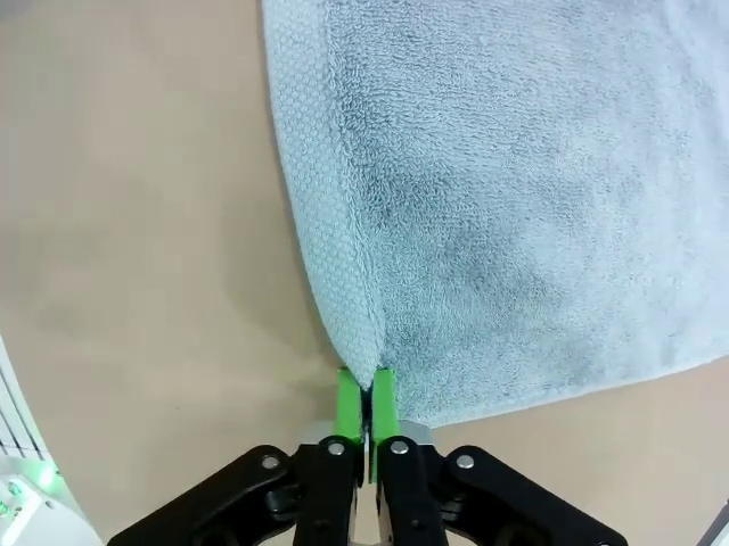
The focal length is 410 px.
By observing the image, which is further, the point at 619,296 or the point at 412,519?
the point at 619,296

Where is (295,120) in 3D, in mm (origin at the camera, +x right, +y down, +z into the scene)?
(-22, -50, 119)

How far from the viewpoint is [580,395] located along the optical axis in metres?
0.172

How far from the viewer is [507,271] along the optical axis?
14.5 centimetres

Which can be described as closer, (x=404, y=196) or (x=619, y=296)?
(x=404, y=196)

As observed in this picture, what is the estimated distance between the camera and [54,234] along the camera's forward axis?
0.118m

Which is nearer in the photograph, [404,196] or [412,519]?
[412,519]

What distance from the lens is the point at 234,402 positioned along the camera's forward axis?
0.148 m

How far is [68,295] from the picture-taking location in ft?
0.411

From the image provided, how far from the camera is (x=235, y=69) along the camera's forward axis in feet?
0.367

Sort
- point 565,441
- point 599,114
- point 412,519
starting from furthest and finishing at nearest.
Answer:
point 565,441, point 599,114, point 412,519

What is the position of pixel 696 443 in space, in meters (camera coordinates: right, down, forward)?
(0.242, 0.119, 0.215)

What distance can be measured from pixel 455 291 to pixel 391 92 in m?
0.071

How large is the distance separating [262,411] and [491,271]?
0.331 feet

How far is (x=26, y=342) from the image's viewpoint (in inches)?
5.03

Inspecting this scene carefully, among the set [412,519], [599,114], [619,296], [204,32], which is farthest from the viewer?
[619,296]

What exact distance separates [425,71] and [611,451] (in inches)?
8.51

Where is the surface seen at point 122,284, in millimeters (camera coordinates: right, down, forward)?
(-86, 1, 128)

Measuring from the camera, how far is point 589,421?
0.180 m

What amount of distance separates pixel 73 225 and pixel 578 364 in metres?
0.210

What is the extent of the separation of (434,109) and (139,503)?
0.703 ft

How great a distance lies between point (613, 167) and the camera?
138mm

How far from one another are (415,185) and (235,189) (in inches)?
2.27
